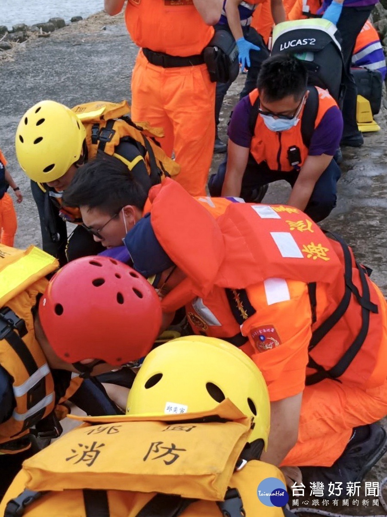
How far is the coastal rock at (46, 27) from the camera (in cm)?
1134.4
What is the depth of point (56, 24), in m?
11.648
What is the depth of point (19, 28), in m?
11.367
